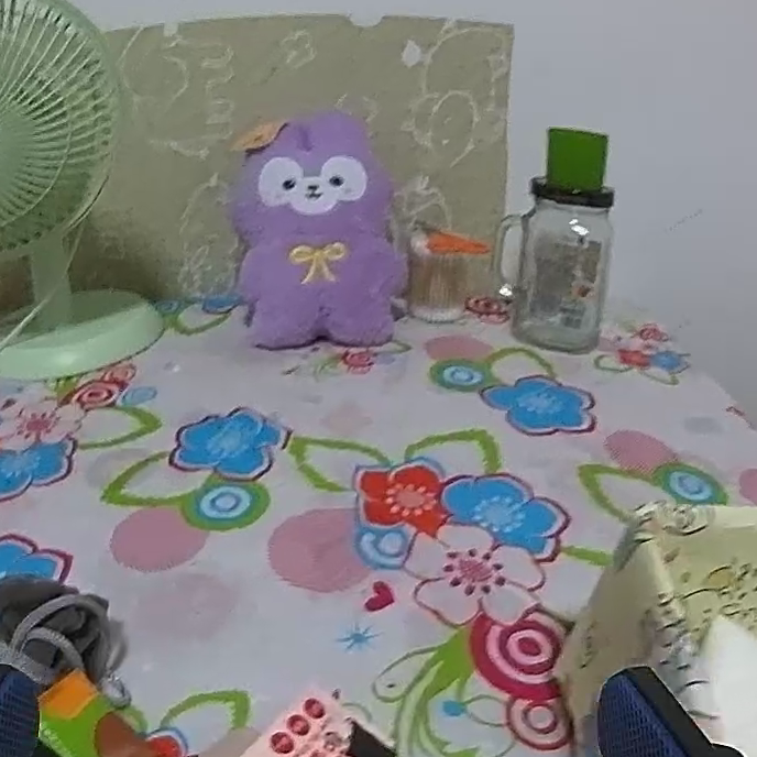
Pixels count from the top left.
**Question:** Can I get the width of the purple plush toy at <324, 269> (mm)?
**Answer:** approximately 123 mm

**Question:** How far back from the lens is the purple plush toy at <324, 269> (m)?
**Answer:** approximately 0.527 m

